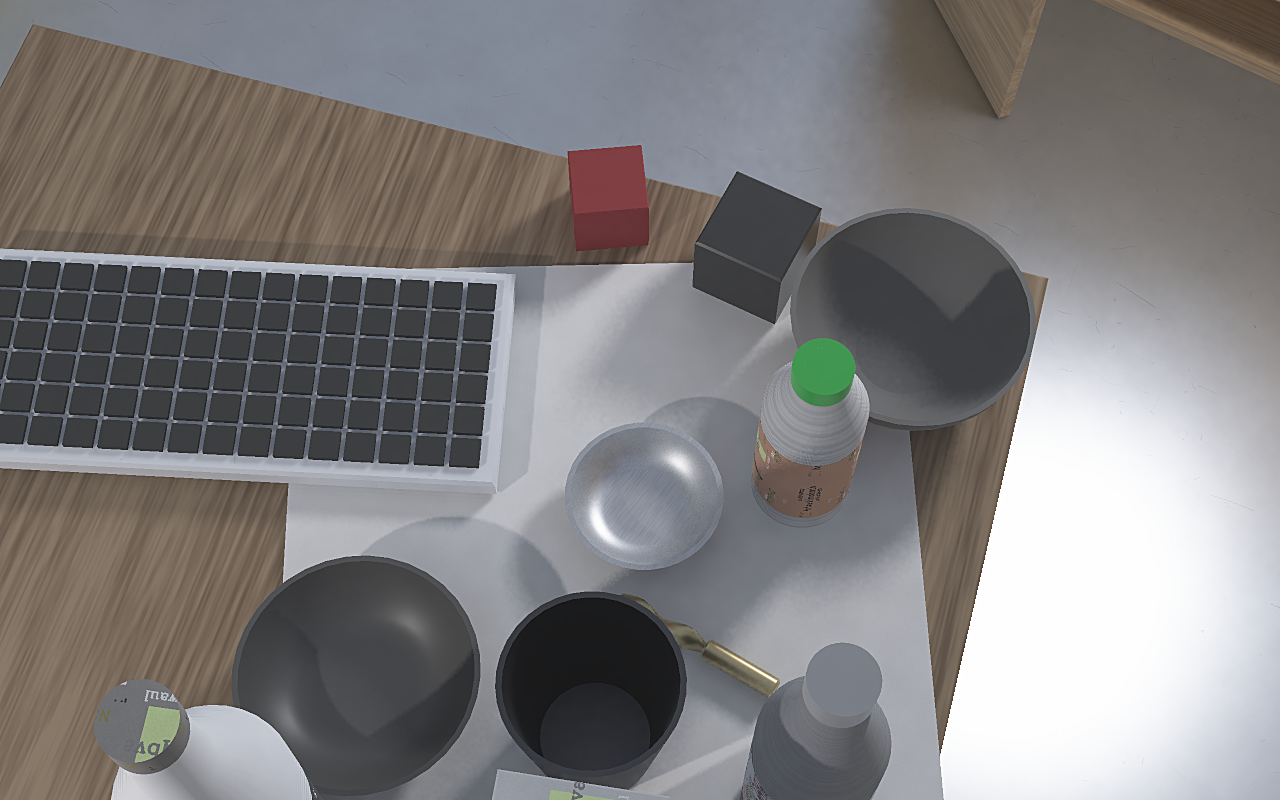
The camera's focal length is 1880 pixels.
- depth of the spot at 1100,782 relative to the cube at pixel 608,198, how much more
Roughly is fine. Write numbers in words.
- Eighty-six centimetres.
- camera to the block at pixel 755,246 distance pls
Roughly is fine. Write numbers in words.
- One hundred three centimetres.
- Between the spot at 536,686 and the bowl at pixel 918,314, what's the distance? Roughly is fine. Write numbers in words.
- Thirty-one centimetres.
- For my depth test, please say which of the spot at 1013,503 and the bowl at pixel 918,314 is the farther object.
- The spot at 1013,503.
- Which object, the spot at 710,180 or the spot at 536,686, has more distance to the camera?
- The spot at 710,180.
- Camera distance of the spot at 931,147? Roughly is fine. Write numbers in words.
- Two hundred twenty-three centimetres.
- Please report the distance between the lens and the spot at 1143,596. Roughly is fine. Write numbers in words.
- Two hundred centimetres.
